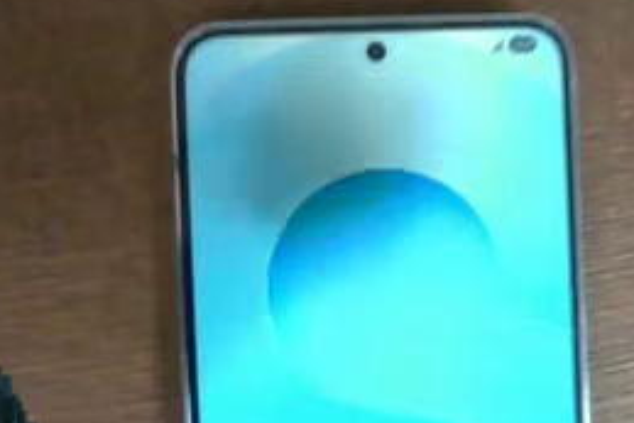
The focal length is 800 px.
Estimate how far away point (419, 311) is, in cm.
14.1
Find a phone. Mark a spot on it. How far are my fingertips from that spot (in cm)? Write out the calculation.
Where the fingertips would meet: at (397, 412), depth ≈ 9.5 cm
Phone: at (380, 165), depth ≈ 14.0 cm
Ahead = object depth - fingertip depth = 14.0 - 9.5 = 4.5 cm
Right of the fingertips ≈ -0.3 cm
Down from the fingertips ≈ -2.8 cm
Total distance = √(ahead² + right² + down²) = √(4.5² + (-0.3)² + (-2.8)²) = 5.3 cm
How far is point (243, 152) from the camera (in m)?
0.138
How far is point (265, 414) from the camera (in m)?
0.140
